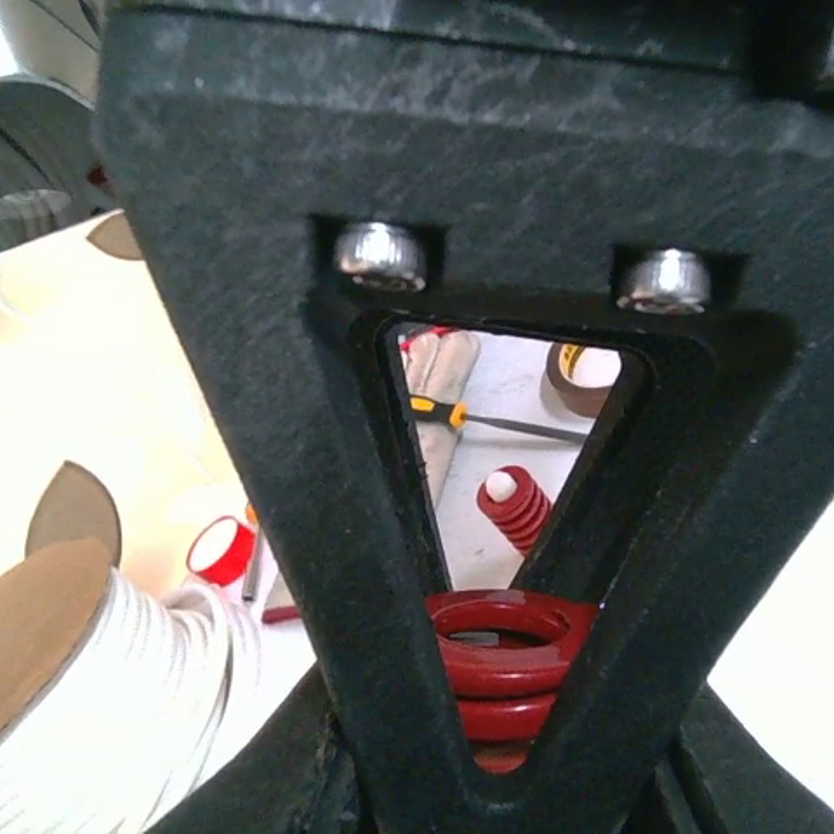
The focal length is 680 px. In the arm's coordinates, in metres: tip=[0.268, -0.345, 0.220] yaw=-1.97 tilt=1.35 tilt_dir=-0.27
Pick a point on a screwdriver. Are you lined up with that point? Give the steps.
Screwdriver: pixel (452, 416)
Where the gripper would land if lowered straight down: (509, 663)
Offset right in the picture ≈ -0.141 m
Offset up in the picture ≈ 0.314 m
Picture right, in the arm's axes = (cos(yaw), sin(yaw)) = (cos(-1.97), sin(-1.97)) = (-0.389, -0.921)
Picture up, in the arm's axes = (-sin(yaw), cos(yaw)) = (0.921, -0.389)
Move = offset right × picture right + offset up × picture up = -0.141 × (-0.389, -0.921) + 0.314 × (0.921, -0.389) = (0.344, 0.008) m
New position = tip + move = (0.268, -0.345) + (0.344, 0.008) = (0.612, -0.337) m
Length of the move = √(0.344² + 0.008²) = 0.344 m
Lined up (within 0.02 m)? 0.344 ≥ 0.02, so no
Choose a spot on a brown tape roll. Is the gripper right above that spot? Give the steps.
Brown tape roll: pixel (584, 400)
Where the gripper would land if lowered straight down: (509, 663)
Offset right in the picture ≈ -0.049 m (as if seen from straight overhead; perspective puts the point's pixel right of the landing spot)
Offset up in the picture ≈ 0.289 m
Picture right, in the arm's axes = (cos(yaw), sin(yaw)) = (cos(-1.97), sin(-1.97)) = (-0.389, -0.921)
Picture up, in the arm's axes = (-sin(yaw), cos(yaw)) = (0.921, -0.389)
Move = offset right × picture right + offset up × picture up = -0.049 × (-0.389, -0.921) + 0.289 × (0.921, -0.389) = (0.285, -0.067) m
New position = tip + move = (0.268, -0.345) + (0.285, -0.067) = (0.553, -0.412) m
Length of the move = √(0.285² + (-0.067)²) = 0.293 m
Lined up (within 0.02 m)? 0.293 ≥ 0.02, so no
